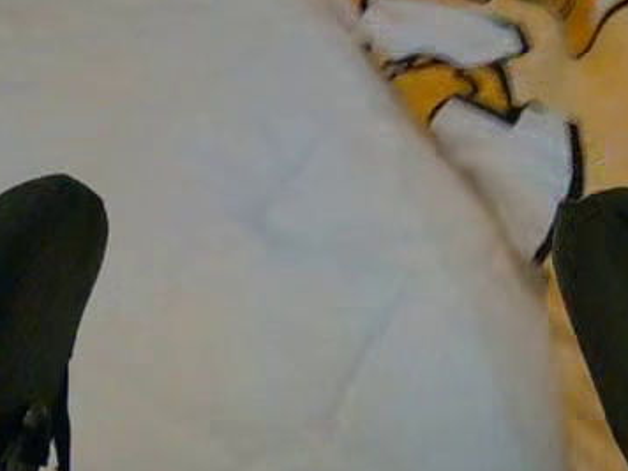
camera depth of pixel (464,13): 46 cm.
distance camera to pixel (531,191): 35 cm.
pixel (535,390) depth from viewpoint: 31 cm.
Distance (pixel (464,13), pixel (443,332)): 23 cm.
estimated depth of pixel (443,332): 33 cm.
